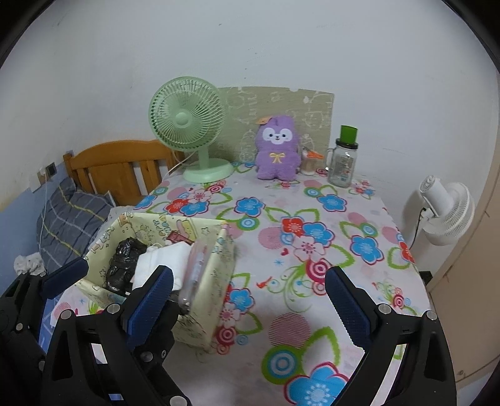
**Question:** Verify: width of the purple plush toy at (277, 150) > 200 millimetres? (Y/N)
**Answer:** N

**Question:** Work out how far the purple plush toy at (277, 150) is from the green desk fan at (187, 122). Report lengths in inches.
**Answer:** 10.6 inches

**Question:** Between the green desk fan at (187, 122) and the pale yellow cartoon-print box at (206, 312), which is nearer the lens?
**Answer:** the pale yellow cartoon-print box

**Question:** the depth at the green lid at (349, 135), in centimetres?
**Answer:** 46.1 centimetres

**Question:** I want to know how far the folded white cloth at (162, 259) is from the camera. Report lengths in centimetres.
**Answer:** 22.6 centimetres

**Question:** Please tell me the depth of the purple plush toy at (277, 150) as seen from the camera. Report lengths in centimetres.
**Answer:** 54.6 centimetres

